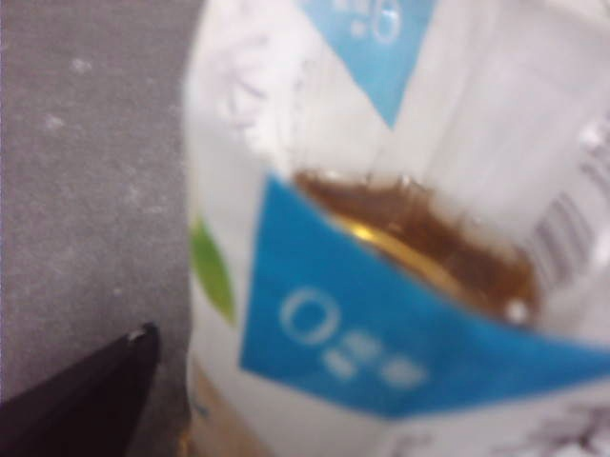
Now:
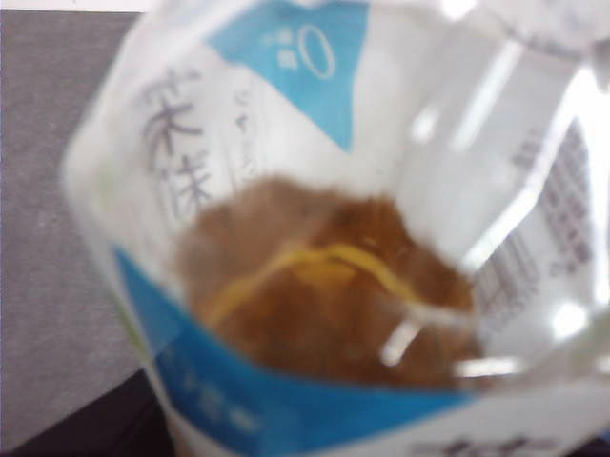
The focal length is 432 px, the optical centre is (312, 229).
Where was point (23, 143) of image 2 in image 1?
out of view
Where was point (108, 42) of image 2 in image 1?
out of view
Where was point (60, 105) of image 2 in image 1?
out of view
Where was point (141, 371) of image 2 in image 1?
on the gripper
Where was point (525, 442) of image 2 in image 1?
on the gripper
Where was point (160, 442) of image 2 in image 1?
on the gripper
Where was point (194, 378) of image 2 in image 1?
on the gripper
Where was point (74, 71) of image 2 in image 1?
out of view
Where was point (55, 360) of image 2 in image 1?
out of view
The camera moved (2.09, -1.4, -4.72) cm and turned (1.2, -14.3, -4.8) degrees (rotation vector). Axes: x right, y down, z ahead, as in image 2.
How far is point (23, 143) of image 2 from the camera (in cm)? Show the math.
Same point in image 1: out of view, so can't triangulate
Depth ≈ 36.6 cm
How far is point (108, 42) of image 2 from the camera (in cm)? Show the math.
Same point in image 1: out of view, so can't triangulate
Depth ≈ 50.2 cm
